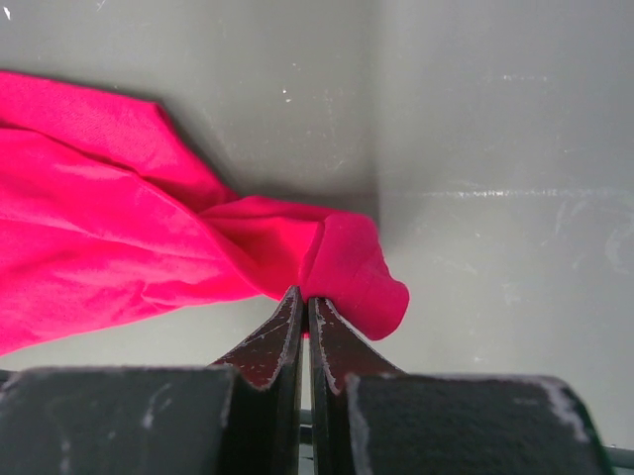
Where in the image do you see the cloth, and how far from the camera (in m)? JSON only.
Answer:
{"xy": [100, 228], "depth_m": 0.252}

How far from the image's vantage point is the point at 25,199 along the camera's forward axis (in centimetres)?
25.7

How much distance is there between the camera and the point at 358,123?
0.701 feet

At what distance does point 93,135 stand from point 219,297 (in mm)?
130

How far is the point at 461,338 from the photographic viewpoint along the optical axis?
0.256 m

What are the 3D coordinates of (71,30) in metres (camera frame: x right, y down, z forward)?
(-0.147, -0.126, 0.229)

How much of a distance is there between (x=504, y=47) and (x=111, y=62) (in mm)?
220

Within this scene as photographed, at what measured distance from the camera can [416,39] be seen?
0.625 feet

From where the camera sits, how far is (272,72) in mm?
213

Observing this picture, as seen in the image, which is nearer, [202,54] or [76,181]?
[202,54]

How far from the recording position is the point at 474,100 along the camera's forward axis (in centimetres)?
19.6

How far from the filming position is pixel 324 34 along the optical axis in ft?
0.654

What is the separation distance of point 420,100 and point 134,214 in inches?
7.29

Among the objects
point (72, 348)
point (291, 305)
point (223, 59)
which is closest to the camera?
point (291, 305)

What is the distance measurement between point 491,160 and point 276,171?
4.78 inches

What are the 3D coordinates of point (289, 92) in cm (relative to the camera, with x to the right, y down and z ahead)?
(-1.5, -8.2, 21.5)

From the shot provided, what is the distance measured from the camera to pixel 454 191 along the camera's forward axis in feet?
0.712
